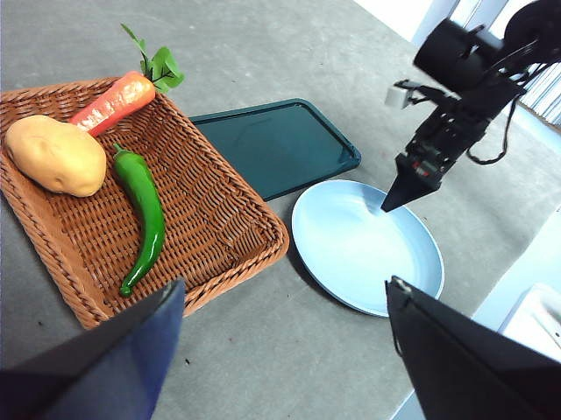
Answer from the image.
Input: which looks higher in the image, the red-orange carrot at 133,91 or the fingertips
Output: The red-orange carrot at 133,91
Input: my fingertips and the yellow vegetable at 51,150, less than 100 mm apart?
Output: No
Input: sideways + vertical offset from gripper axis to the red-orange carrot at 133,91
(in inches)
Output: Left by 6.6 in / up by 1.6 in
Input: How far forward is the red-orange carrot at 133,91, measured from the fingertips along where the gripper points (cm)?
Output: 34.3 cm
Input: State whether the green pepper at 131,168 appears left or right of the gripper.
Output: Left
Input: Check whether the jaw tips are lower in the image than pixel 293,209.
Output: Yes
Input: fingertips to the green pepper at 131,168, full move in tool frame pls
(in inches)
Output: Left by 6.2 in / down by 1.2 in / forward by 11.1 in
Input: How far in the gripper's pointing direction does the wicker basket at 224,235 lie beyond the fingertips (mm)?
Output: 277 mm
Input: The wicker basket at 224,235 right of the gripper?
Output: No
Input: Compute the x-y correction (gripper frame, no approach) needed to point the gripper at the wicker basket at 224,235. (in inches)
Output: Left by 2.6 in / down by 4.1 in
